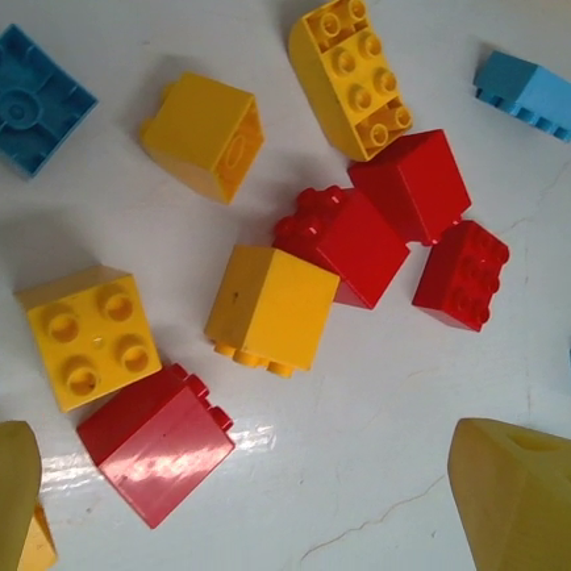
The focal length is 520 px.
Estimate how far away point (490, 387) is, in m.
0.29
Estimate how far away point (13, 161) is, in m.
0.15
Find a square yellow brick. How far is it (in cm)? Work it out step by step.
Pixel: (86, 334)
Edges: (39, 353), (145, 313)
Apparent size = √((145 - 39)² + (353 - 313)²) = 113 px
Real size ≈ 3.1 cm
Distance from the camera = focal length × real size / apparent size = 520 × 3.1 / 113 = 14.3 cm
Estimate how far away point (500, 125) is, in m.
0.28
